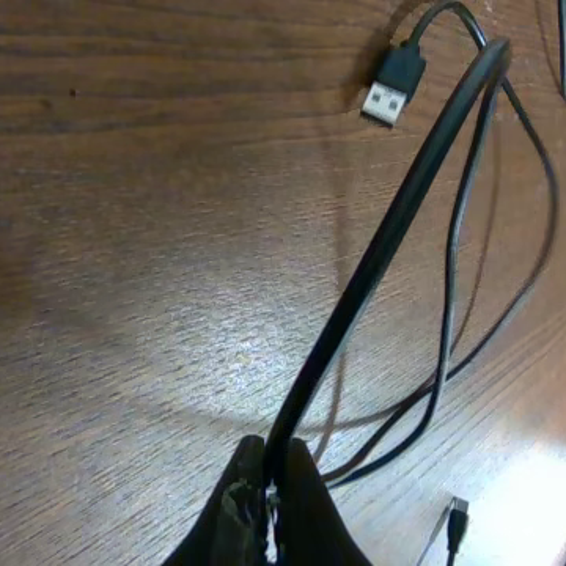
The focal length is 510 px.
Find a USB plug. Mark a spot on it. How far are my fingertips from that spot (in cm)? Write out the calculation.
Where the fingertips would meet: at (279, 464), depth: about 9.5 cm
USB plug: at (400, 73), depth: about 17.4 cm
Ahead = object depth - fingertip depth = 17.4 - 9.5 = 7.9 cm
Right of the fingertips: about 4.0 cm
Down from the fingertips: about -10.6 cm
Total distance = sqrt(ahead^2 + right^2 + down^2) = sqrt(7.9^2 + 4.0^2 + (-10.6)^2) = 13.8 cm
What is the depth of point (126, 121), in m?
0.114
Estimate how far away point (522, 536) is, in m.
0.409
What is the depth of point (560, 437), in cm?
44.5
